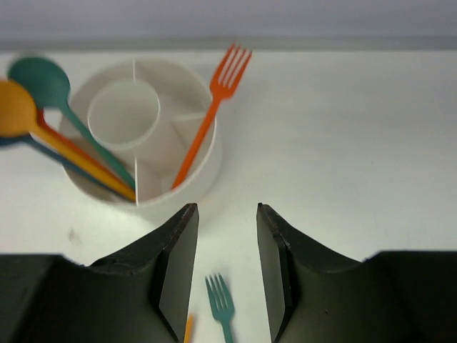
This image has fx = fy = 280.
Still short of the teal spoon near <43, 82> after the jaws advance 270 mm straight ahead? Reply YES or NO.
=> NO.
How much reach is still needed along the approach axis to get level with the cup near <203, 175> in mm?
=> Approximately 82 mm.
How should I move, left or right, to get my gripper in line with the cup near <203, 175>?
=> Left.
Compare the teal fork near <223, 304> and the orange fork near <214, 107>: which is nearer the fingertips?
=> The orange fork.
Tell me how far the end effector's fingertips are from the orange spoon near <14, 107>. Answer in mm.
=> Approximately 193 mm.
Looking at the image, how far left or right of the fingertips is the teal spoon near <43, 82> in mm?
=> Left by 151 mm.
